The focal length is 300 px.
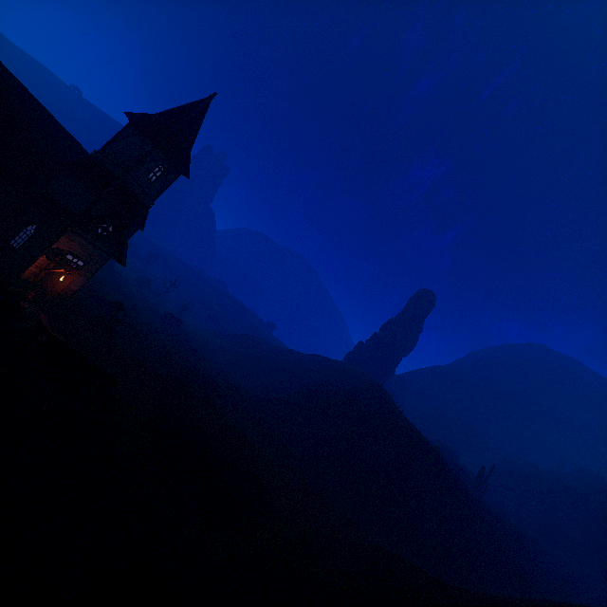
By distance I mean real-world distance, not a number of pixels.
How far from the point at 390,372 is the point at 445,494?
1595 inches

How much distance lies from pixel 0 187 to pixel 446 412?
8363 cm

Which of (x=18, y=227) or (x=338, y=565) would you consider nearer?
(x=338, y=565)

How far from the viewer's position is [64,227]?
18.0m

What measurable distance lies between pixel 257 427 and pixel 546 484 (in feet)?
163

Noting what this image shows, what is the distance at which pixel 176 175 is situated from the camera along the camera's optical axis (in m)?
23.9

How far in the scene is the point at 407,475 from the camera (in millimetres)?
30281

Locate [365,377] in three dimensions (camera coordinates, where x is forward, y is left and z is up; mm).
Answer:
(52281, -10701, -12825)

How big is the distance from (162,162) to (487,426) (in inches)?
3632

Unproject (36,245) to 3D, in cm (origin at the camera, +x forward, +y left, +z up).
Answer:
(1873, 1648, 360)

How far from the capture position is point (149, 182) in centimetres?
2227

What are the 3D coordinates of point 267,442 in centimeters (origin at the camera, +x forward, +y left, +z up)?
(2850, 334, -1305)

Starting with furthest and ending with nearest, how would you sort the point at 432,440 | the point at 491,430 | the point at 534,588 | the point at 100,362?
the point at 491,430
the point at 432,440
the point at 534,588
the point at 100,362

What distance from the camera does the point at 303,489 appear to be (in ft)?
77.7

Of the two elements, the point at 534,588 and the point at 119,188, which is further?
the point at 534,588

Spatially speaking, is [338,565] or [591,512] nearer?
[338,565]

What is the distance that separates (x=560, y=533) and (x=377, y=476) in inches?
1272

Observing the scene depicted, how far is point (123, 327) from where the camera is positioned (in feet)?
95.3

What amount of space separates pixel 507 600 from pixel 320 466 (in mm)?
15901

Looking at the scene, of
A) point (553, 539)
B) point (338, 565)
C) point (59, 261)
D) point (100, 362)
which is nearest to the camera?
point (338, 565)

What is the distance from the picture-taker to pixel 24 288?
17859mm

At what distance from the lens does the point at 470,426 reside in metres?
69.9

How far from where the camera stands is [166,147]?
2155 cm
